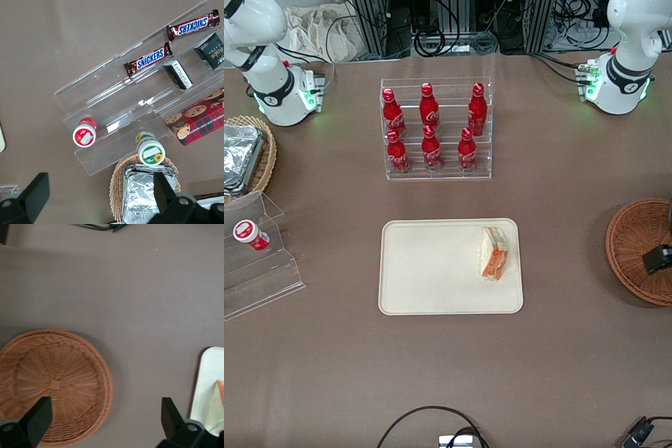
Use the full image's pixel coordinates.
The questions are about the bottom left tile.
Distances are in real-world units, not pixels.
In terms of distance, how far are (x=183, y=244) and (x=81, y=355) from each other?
37.3 cm

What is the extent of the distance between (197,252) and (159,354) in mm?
273

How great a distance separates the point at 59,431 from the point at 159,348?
33.6cm

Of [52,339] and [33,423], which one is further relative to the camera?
[52,339]

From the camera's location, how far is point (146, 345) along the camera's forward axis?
482mm

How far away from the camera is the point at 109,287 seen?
469 mm

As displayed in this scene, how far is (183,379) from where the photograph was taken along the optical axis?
49.0cm

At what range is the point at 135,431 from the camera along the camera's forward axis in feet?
1.673

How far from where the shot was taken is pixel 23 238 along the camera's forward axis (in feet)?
1.519

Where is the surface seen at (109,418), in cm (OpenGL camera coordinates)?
(-0.6, -22.8, -50.7)

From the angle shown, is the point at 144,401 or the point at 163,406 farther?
the point at 144,401

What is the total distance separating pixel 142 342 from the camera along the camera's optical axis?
1.582 ft

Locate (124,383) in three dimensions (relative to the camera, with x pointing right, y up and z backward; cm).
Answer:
(3.4, -12.7, -49.5)

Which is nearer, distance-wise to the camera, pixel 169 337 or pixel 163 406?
pixel 163 406

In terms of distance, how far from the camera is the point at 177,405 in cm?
49.9

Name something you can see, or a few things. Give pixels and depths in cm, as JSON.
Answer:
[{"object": "round reddish-brown basket", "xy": [51, 382], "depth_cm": 48.0}]

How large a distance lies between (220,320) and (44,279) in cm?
46.0

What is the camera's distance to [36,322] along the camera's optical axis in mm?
483
